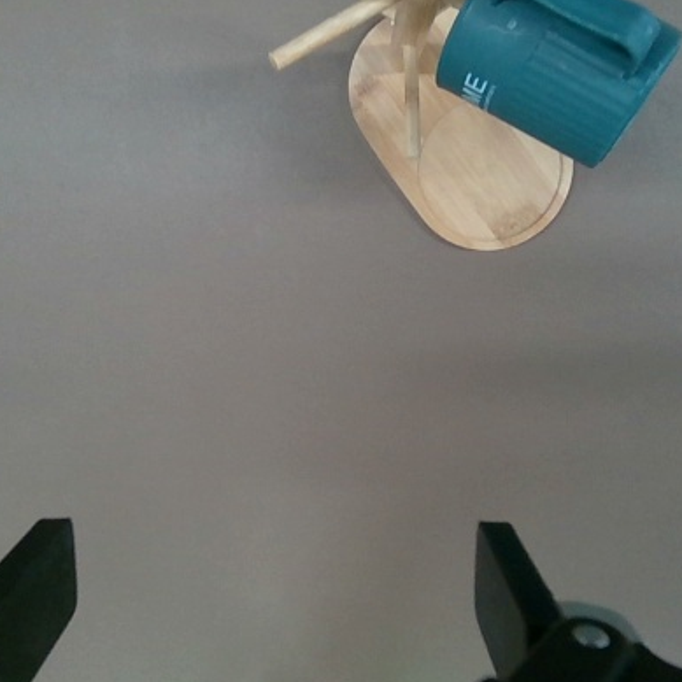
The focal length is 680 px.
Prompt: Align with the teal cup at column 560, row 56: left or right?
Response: In this image, the teal cup at column 560, row 56 sits on the gripper's right.

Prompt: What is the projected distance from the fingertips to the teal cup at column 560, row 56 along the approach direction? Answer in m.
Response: The along-axis distance from the fingertips to the teal cup at column 560, row 56 works out to 0.162 meters.

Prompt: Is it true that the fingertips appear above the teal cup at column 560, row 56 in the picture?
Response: No.

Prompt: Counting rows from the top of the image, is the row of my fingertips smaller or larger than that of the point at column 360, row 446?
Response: The row number is larger for the fingertips.

